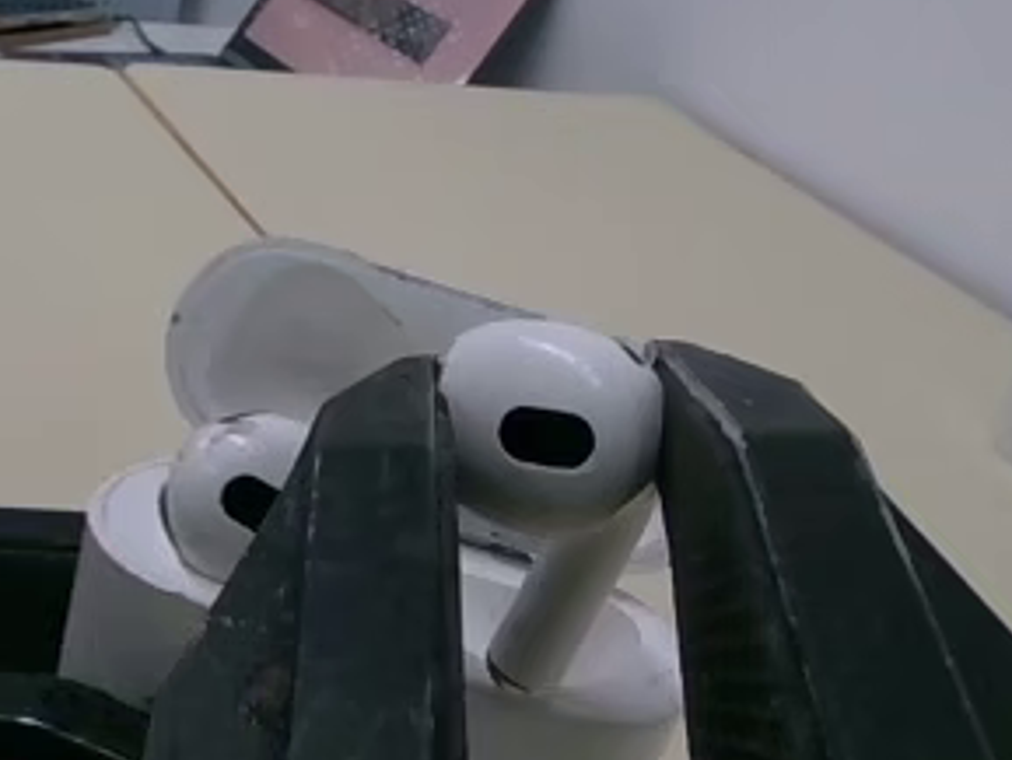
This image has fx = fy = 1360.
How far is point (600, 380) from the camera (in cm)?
9.5
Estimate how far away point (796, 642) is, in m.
0.07
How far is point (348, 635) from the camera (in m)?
0.07
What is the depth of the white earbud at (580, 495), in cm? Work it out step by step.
Real span ≈ 1.2 cm
Endpoints: (484, 511), (650, 485)
Span in pixels = √((650 − 484)² + (511 − 485)²) = 168 px
Distance from the camera = focal length × real span ÷ span in pixels = 1360 × 1.2 ÷ 168 = 9.7 cm
